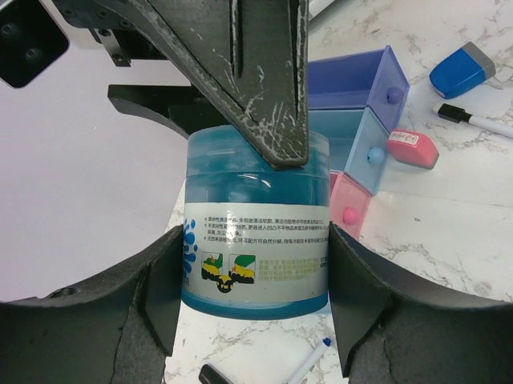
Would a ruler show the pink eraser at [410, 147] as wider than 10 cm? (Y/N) N
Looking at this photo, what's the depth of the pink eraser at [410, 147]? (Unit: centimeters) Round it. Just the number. 32
